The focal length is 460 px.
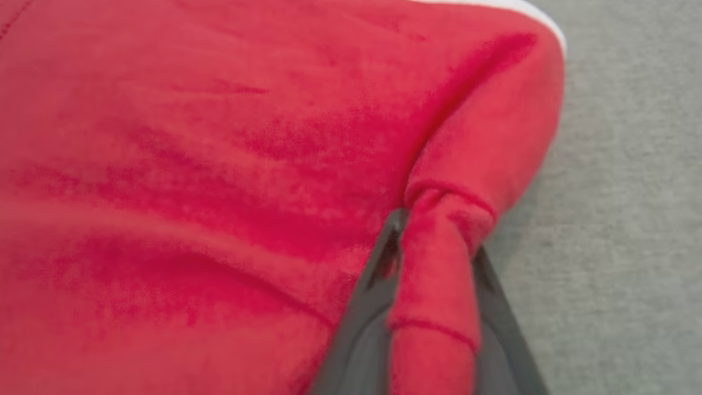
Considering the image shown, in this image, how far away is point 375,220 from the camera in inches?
4.53

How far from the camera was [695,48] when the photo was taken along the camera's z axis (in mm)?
140

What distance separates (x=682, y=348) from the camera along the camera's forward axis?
0.087 meters

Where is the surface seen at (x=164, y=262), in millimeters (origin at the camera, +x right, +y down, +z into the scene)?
(-43, 15, 114)

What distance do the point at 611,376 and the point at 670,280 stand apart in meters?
0.029

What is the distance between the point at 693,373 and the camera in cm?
8.4

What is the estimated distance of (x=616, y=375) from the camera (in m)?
0.088

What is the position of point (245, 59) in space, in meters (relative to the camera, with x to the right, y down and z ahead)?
(-0.034, -0.045, 0.156)

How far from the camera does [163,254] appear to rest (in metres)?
0.114

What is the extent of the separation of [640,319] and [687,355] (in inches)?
0.47

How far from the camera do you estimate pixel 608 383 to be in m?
0.088

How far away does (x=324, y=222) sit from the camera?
0.382 feet

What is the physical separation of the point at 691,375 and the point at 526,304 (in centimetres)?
3.7

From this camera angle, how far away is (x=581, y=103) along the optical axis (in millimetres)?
135

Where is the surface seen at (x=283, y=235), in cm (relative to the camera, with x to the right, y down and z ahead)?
(-1.6, 0.9, 11.6)
